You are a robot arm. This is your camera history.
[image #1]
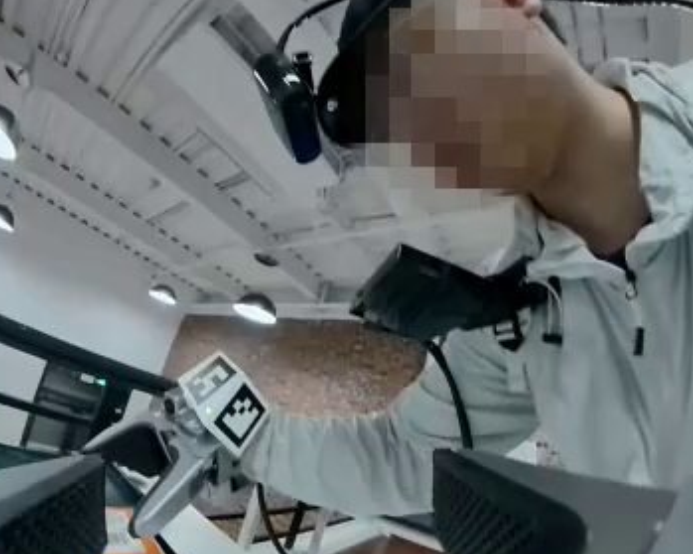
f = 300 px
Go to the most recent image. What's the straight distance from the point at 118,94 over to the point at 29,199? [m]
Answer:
About 3.68 m.
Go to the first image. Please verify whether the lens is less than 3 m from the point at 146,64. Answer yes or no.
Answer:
Yes.
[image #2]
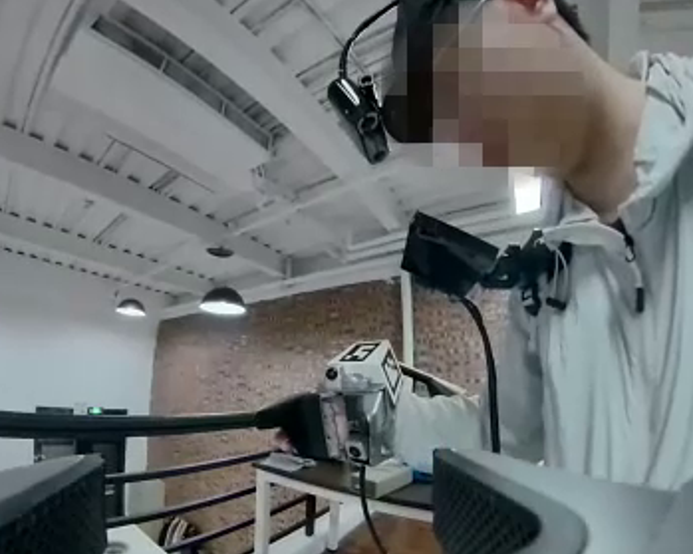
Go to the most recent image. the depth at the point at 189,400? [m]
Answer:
About 4.76 m.
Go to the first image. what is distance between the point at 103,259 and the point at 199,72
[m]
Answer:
About 4.91 m.
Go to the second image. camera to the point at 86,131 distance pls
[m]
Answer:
About 1.76 m.
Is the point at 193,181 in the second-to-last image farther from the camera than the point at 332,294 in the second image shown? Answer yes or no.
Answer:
No.
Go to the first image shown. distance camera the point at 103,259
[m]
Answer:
About 4.56 m.
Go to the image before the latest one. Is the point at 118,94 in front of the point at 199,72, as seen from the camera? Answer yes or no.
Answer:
No.
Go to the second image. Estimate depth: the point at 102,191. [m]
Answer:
About 2.14 m.
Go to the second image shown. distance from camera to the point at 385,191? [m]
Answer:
About 3.18 m.
